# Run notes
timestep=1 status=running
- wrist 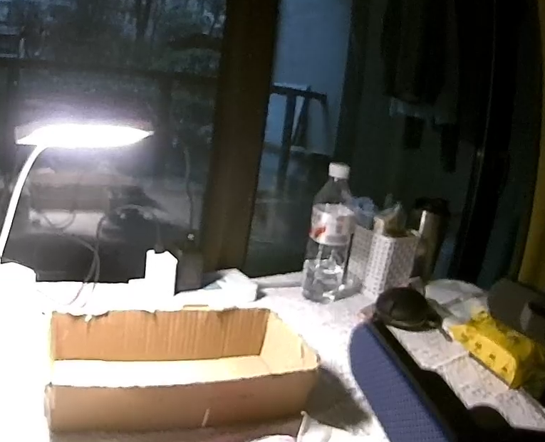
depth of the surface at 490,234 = 123 cm
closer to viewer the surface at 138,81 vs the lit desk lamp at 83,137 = the lit desk lamp at 83,137
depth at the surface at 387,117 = 95 cm
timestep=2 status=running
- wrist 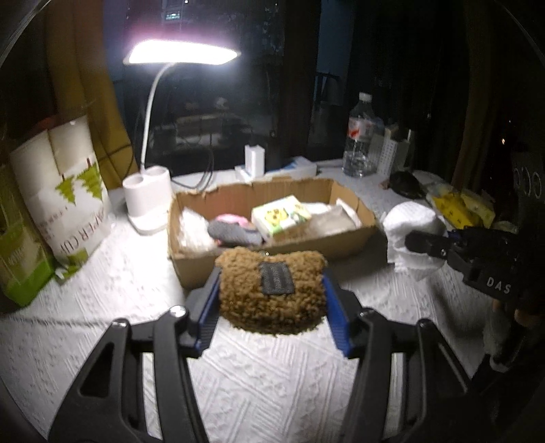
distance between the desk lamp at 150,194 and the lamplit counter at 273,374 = 32 cm
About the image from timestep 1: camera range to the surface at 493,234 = 122 cm
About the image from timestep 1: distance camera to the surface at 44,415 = 34 cm
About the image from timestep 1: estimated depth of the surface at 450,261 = 121 cm
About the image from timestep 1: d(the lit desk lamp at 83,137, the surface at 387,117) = 75 cm
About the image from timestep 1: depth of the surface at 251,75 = 71 cm
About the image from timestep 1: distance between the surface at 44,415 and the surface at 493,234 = 126 cm
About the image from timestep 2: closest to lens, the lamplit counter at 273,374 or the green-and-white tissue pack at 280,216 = the lamplit counter
